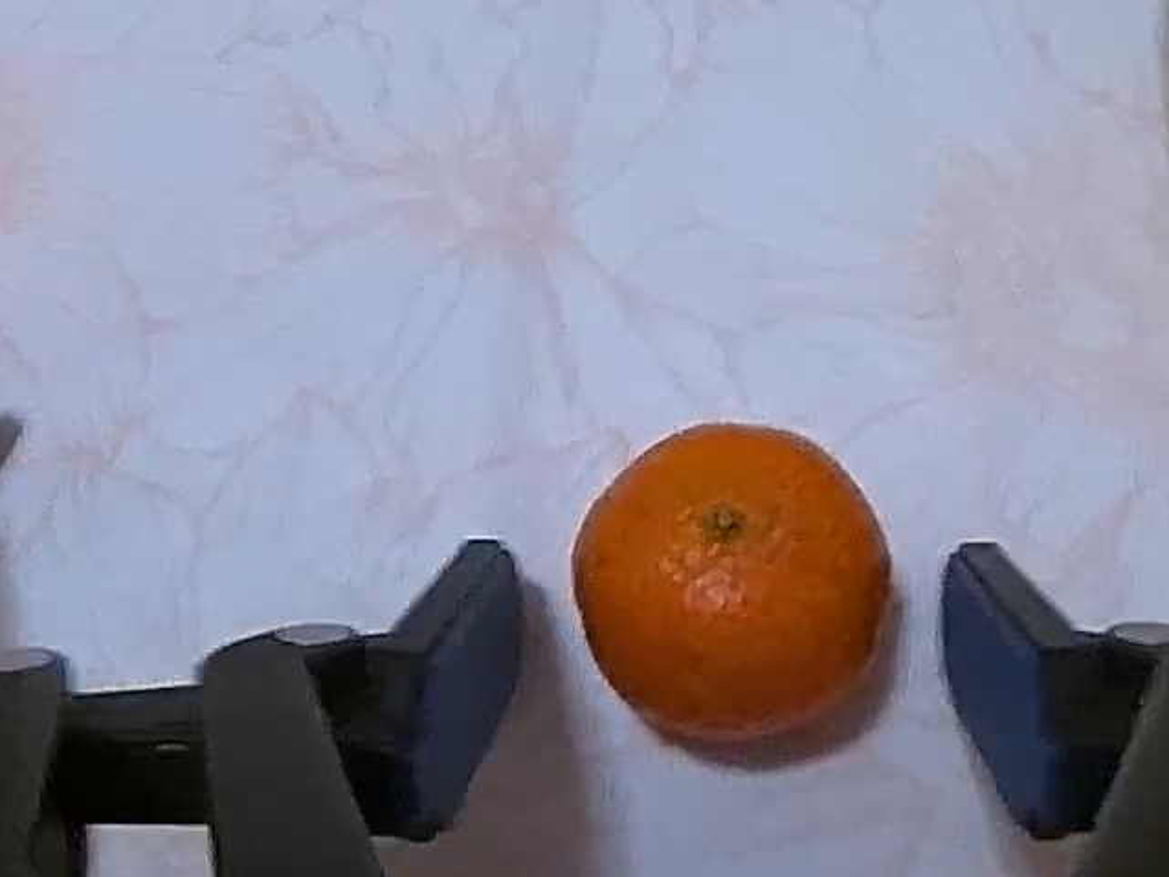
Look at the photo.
**To pick up the small orange fruit @ <727, 573>, how wide is it across? Tell me briefly.**
About 3.1 centimeters.

**Let me know the depth of the small orange fruit @ <727, 573>. Tell me briefly.**
About 12.8 centimeters from the camera.

